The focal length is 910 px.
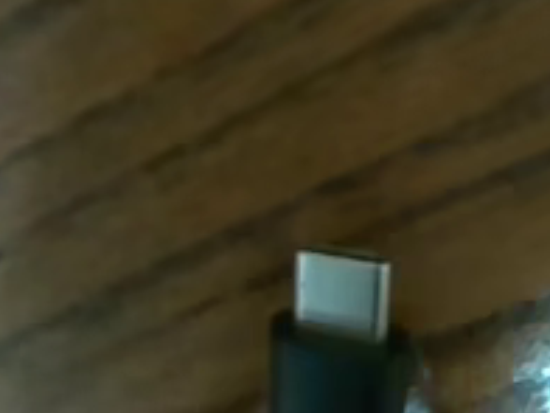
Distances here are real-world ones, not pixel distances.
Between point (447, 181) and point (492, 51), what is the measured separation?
0.011 m

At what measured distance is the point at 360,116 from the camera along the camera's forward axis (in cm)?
7.5

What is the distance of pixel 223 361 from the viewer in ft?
0.279

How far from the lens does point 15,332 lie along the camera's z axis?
0.284ft

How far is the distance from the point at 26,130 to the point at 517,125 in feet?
0.134

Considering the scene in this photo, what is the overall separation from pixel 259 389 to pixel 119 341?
1.4cm

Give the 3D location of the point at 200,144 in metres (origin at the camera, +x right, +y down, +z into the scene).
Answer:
(-0.006, -0.005, 0.078)

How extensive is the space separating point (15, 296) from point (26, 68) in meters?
0.021

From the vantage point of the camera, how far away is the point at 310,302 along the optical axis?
0.257ft

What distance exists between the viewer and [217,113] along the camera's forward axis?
77 mm

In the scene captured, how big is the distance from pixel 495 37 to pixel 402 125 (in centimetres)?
1.0

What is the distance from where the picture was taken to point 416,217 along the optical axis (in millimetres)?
78

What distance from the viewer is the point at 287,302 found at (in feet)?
0.269

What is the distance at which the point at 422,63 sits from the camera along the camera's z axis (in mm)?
73

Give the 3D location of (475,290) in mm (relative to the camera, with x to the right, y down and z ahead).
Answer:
(18, 8, 80)

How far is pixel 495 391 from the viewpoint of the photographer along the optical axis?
0.272ft

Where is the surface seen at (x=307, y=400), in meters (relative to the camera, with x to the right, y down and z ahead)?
(0.003, 0.017, 0.079)
